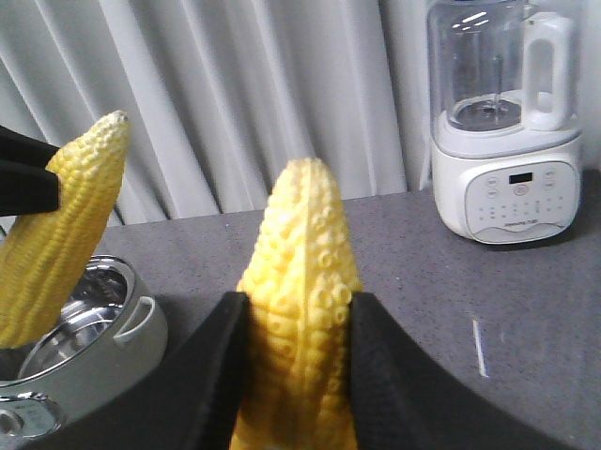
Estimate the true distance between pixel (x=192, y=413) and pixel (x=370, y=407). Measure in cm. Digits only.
4.0
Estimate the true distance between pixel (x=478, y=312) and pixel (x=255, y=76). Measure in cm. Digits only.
55.2
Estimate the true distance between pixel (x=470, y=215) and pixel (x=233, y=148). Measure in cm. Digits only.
47.8
